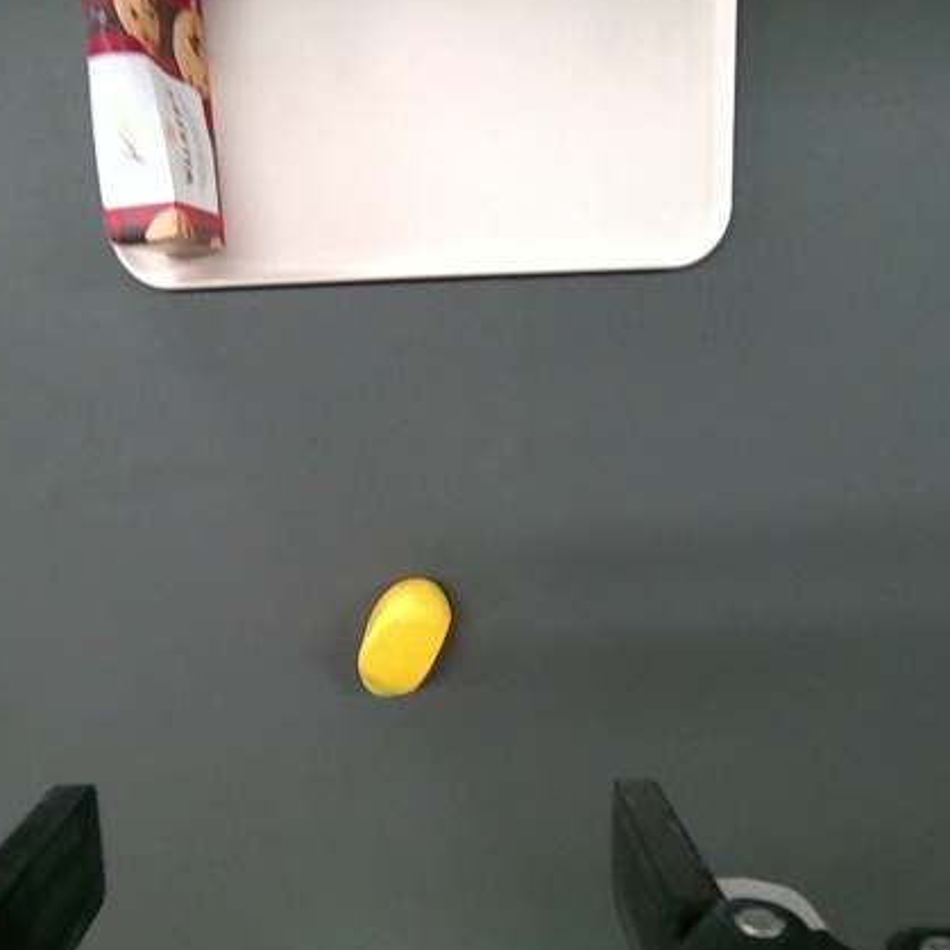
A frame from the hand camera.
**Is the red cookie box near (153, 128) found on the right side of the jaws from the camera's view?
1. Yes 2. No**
2. No

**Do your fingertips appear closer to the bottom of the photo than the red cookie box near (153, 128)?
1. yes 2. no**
1. yes

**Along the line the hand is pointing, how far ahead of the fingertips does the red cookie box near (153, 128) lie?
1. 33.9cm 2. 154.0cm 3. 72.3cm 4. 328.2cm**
1. 33.9cm

